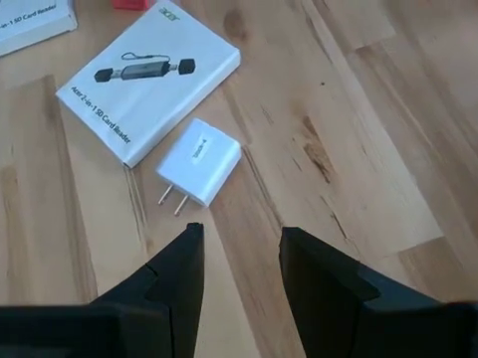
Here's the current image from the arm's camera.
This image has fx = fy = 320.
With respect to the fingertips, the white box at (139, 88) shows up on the left side of the frame.
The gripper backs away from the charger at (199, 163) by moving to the right.
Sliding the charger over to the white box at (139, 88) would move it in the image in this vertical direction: up.
